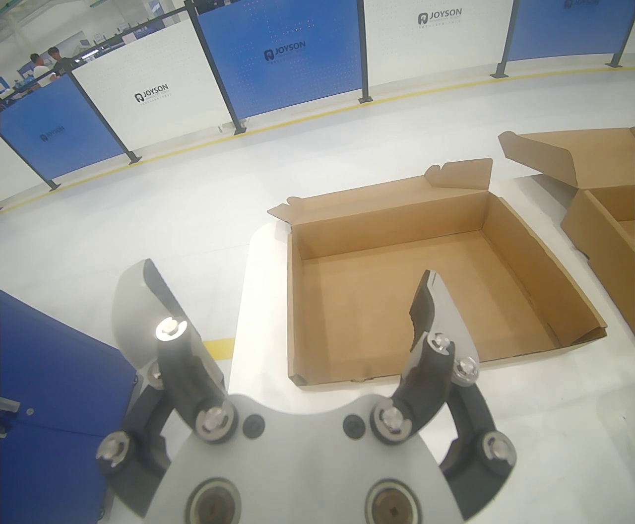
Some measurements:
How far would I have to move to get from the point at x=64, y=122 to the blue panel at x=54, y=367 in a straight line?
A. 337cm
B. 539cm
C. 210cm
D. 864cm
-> A
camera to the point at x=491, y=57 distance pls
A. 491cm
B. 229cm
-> B
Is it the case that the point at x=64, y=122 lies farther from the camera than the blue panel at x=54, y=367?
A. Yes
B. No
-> A
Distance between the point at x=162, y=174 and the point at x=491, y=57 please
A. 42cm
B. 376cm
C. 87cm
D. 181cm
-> B
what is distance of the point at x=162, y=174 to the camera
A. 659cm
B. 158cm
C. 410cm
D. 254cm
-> D
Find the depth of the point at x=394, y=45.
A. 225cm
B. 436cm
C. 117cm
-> A
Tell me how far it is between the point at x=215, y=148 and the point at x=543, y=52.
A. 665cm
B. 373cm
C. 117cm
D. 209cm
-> B
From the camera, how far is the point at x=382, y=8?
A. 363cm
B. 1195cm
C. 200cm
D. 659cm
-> C
